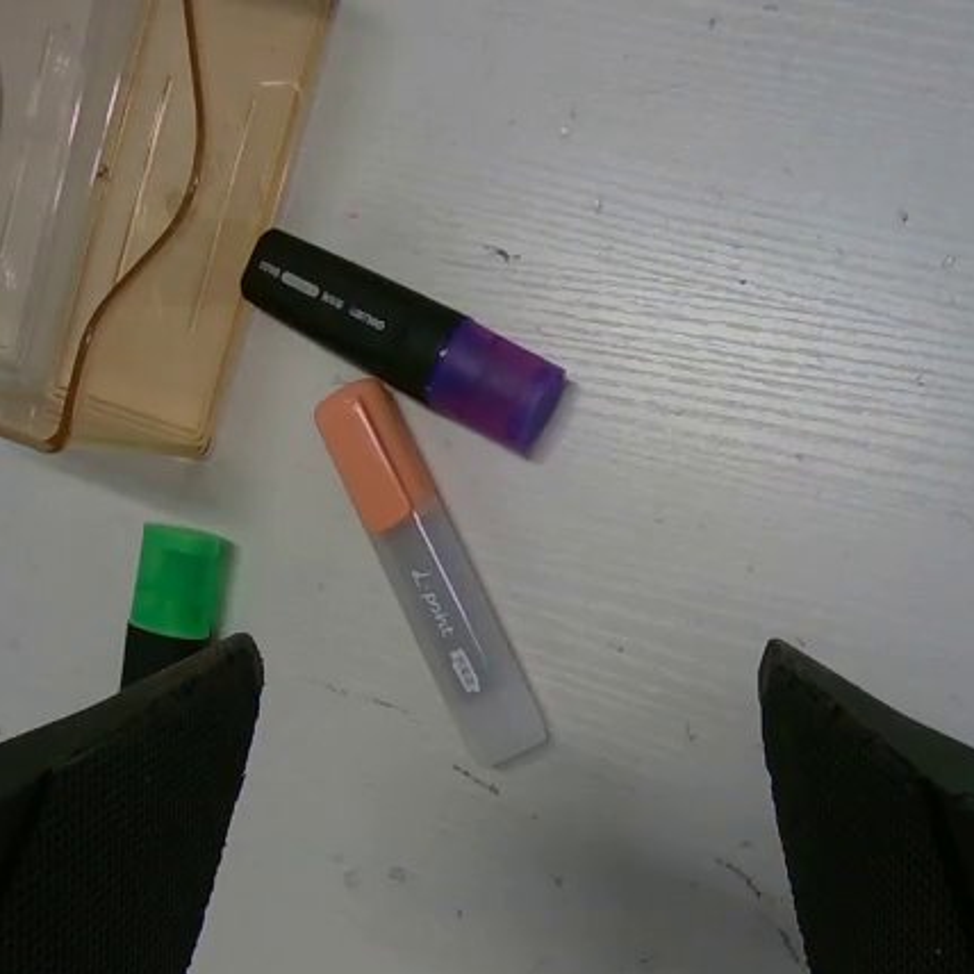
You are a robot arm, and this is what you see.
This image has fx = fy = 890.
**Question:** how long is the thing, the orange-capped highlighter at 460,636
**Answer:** around 11.6 cm

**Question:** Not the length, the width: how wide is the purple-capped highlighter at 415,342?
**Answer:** around 2.6 cm

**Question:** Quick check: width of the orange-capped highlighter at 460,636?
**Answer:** around 2.3 cm

